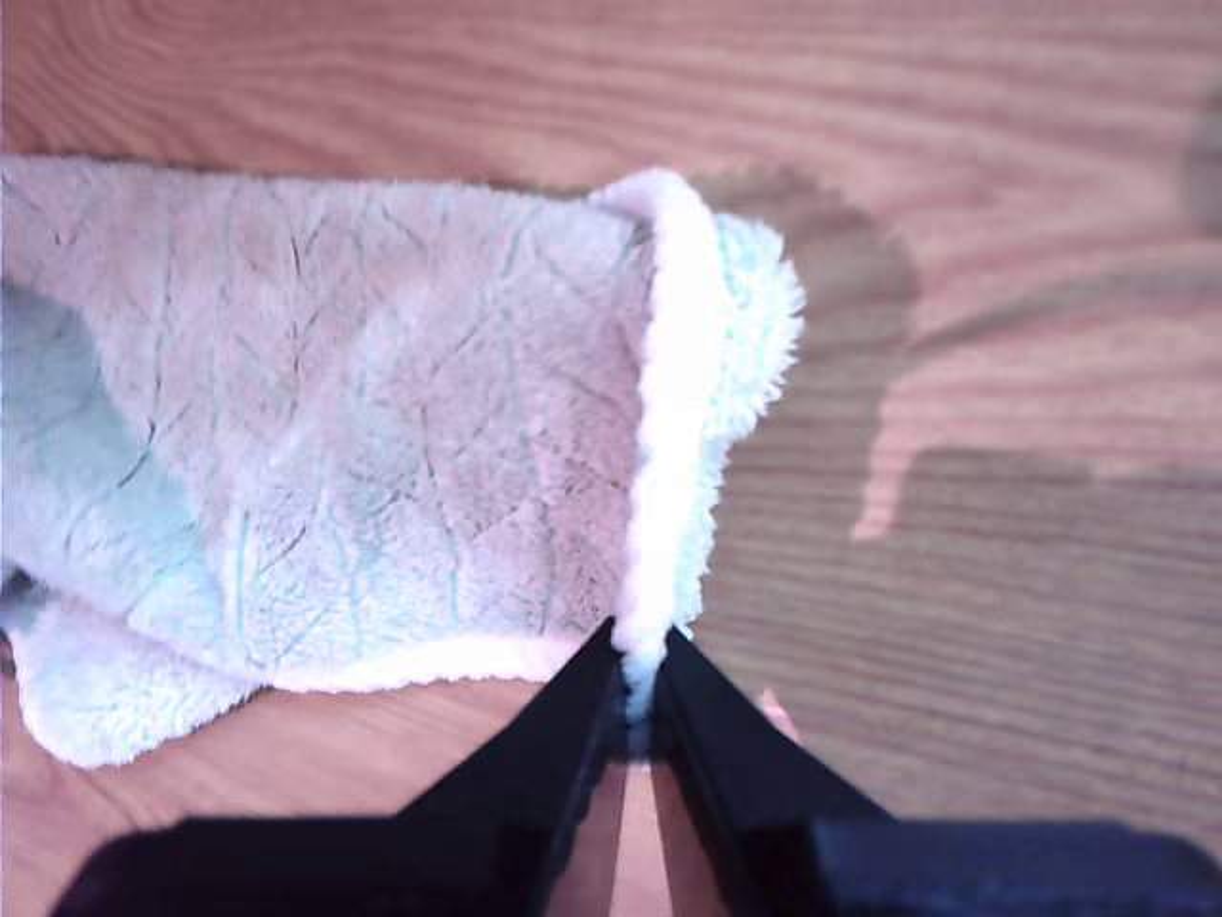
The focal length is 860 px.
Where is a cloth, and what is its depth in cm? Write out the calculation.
Pixel: (382, 423)
Opposite edges: (397, 686), (403, 184)
Size in pixels = √((403 − 397)² + (686 − 184)²) = 502 px
Physical size ≈ 10.1 cm
Depth = focal length × physical size ÷ size in pixels = 860 × 10.1 ÷ 502 = 17.3 cm
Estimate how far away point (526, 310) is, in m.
0.15
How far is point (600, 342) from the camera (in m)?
0.15
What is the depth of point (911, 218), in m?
0.14
